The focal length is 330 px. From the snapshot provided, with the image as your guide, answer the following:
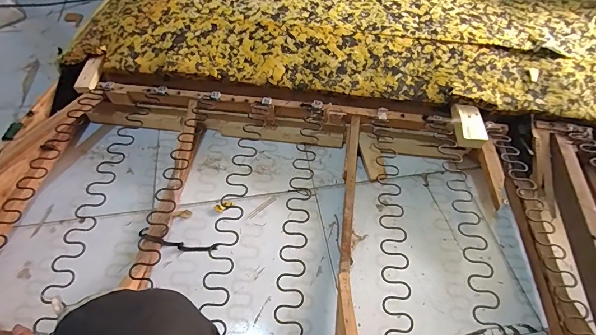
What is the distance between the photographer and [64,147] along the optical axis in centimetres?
84.2

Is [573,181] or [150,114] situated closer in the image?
[573,181]

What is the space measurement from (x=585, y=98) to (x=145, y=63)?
3.657ft

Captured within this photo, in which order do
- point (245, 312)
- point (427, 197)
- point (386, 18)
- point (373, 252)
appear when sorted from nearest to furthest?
point (245, 312) < point (373, 252) < point (427, 197) < point (386, 18)

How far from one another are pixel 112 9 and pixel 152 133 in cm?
41.7

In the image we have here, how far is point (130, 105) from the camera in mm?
878

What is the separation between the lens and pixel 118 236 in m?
0.750

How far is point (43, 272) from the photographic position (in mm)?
705

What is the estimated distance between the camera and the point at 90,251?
728mm

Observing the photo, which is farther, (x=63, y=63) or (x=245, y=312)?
(x=63, y=63)

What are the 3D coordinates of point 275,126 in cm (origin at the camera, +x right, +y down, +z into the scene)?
(-6.2, -11.2, 88.6)

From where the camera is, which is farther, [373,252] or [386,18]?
[386,18]

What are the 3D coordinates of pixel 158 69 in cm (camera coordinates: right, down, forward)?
(-36.2, -25.5, 84.9)

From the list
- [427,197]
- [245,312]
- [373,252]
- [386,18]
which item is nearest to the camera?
[245,312]

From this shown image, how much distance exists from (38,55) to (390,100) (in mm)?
1174

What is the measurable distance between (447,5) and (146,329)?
1096mm

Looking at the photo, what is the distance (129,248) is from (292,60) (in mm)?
599

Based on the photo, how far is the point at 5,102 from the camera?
968 millimetres

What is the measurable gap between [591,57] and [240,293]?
42.63 inches

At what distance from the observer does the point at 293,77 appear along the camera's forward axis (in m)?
0.840

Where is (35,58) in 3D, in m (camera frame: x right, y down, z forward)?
(-0.878, -0.364, 1.093)

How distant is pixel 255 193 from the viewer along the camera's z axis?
81.7 centimetres

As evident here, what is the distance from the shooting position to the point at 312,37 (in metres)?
0.876
